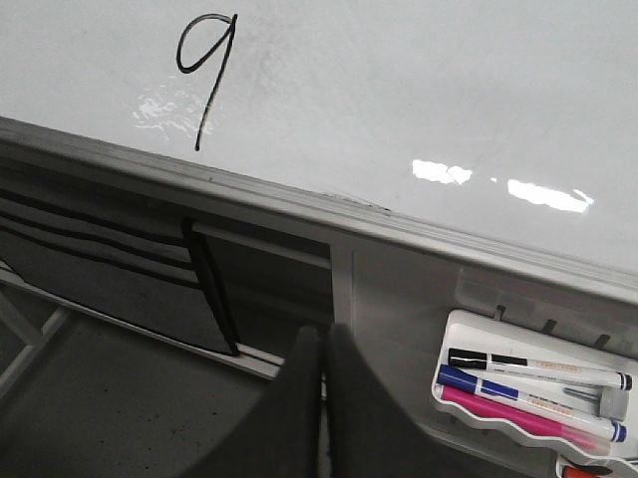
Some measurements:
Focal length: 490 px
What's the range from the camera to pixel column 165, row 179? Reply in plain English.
The distance from the camera to pixel column 165, row 179 is 0.365m.
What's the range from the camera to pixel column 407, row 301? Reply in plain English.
The distance from the camera to pixel column 407, row 301 is 0.448m.
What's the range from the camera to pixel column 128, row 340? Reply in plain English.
The distance from the camera to pixel column 128, row 340 is 1.213m.
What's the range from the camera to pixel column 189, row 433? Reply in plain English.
The distance from the camera to pixel column 189, row 433 is 1.058m.
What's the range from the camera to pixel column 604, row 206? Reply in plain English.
The distance from the camera to pixel column 604, row 206 is 0.282m.
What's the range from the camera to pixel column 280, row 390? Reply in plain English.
The distance from the camera to pixel column 280, row 390 is 0.084m.
